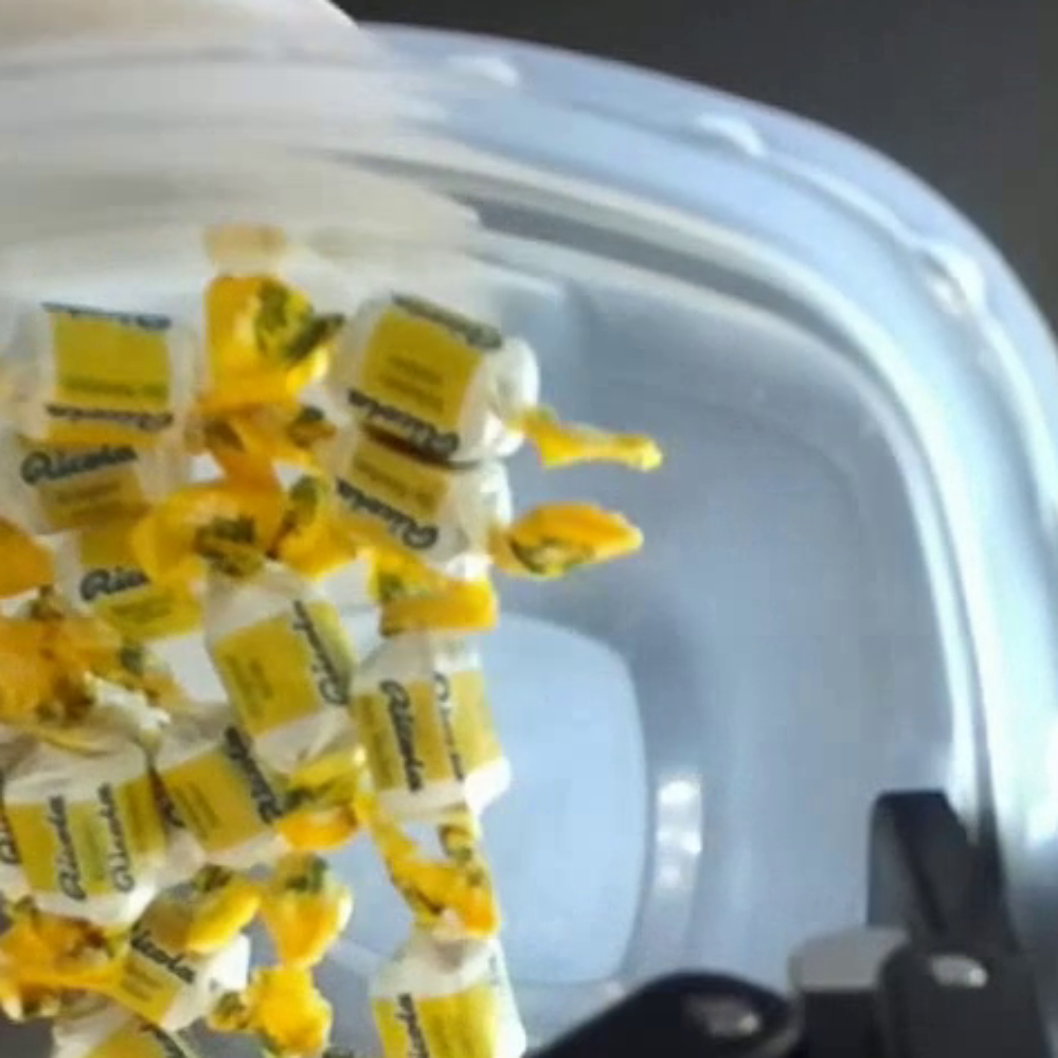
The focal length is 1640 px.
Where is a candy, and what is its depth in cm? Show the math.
Position in the image: (446, 1014)
Opposite edges: (380, 1033), (514, 996)
Apparent size = √((514 - 380)² + (1033 - 996)²) = 139 px
True size ≈ 1.7 cm
Depth = focal length · true size / apparent size = 1640 · 1.7 / 139 = 20.1 cm
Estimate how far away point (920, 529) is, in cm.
17.1
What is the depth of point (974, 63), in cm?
50.4
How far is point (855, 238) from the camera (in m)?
0.161
